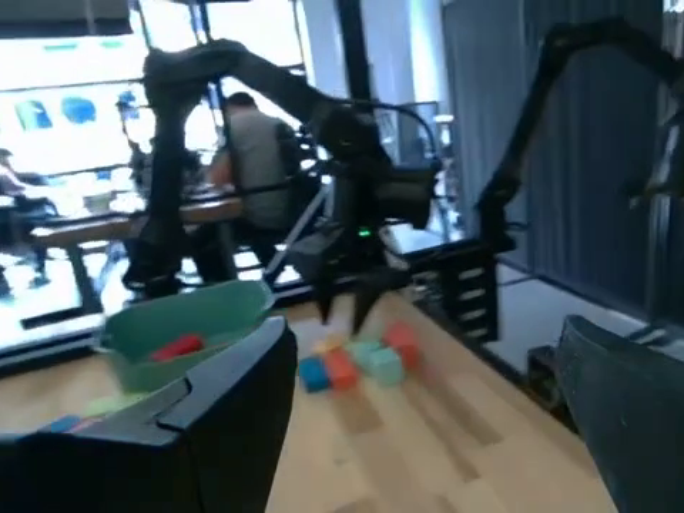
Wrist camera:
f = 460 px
1. Give me the range from the camera to the spot at pixel (147, 74). Report lengths in cm. A rough figure will do. Answer in a sentence.
It's 60 cm away.
2. what depth is the spot at pixel (374, 324) at
Report lengths in cm. A rough figure will do. Tell me briefly.
67 cm or so.
3. Compute the depth of the spot at pixel (334, 275) in camera coordinates. Report lengths in cm. A rough figure will do. Tell me briefly.
Somewhere near 63 cm.
4. camera to the spot at pixel (604, 161) distance pls
Report lengths in cm. A rough figure will do. Answer in a sentence.
I'd estimate 195 cm.
5. I'd like to know the distance between the spot at pixel (379, 160) and the spot at pixel (147, 74). Report lengths in cm. A rough figure will do. Answer in a sentence.
They're about 31 cm apart.
6. How much more distant than the spot at pixel (379, 160) is the spot at pixel (599, 302) in cm? A rough figure will do. Tell me briefly.
160 cm farther.
7. how far the spot at pixel (334, 275) from the spot at pixel (604, 161)
Report lengths in cm. A rough figure will do. Tell me briefly.
Roughly 183 cm in a straight line.
